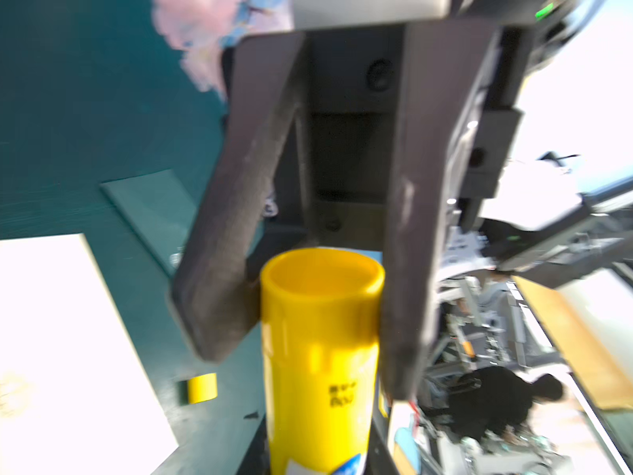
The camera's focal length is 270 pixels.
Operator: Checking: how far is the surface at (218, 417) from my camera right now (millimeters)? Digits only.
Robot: 295
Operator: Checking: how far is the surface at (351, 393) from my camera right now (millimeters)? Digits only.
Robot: 59
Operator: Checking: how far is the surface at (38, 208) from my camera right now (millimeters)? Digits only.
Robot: 237
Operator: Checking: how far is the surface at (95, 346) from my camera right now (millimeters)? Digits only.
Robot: 227
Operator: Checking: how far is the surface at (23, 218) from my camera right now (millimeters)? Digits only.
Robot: 225
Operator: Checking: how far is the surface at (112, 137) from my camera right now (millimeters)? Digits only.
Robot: 327
